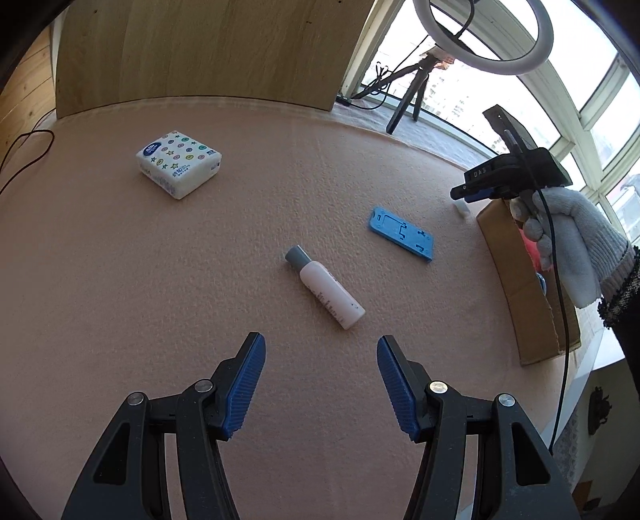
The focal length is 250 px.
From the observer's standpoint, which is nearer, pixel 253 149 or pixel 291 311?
pixel 291 311

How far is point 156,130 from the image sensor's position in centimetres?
21.7

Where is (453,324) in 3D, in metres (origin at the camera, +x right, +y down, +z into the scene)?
(0.131, 0.052, 0.216)

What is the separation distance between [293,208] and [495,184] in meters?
0.230

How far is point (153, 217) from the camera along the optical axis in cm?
16.8

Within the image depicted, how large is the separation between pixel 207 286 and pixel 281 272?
5.6 cm

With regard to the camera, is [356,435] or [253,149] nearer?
[356,435]

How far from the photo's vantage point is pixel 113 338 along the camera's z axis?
11.8 centimetres

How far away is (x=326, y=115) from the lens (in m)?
0.342

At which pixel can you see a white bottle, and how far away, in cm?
(326, 294), 16.9 cm

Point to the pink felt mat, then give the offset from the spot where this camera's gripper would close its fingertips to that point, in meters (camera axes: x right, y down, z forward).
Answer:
[159, 300], offset (-0.111, -0.015, 0.012)

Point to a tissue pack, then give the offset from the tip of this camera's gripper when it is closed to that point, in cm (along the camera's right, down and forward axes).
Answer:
(178, 161), offset (-12.1, -12.9, 3.7)

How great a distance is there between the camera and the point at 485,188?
0.235 m

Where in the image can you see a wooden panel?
(199, 52)

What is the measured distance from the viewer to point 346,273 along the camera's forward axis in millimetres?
203

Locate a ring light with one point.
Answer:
[484, 36]

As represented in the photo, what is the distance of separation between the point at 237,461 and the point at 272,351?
0.079 m

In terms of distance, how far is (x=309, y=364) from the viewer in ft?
0.518

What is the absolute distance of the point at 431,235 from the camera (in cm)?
25.5

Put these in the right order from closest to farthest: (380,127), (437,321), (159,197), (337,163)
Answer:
(159,197)
(437,321)
(337,163)
(380,127)

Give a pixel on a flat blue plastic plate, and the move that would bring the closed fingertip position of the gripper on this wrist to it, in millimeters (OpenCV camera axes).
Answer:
(402, 233), offset (84, -75, 112)

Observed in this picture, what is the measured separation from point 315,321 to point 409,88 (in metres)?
0.438

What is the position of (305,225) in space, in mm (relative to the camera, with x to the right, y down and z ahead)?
(-14, -41, 213)
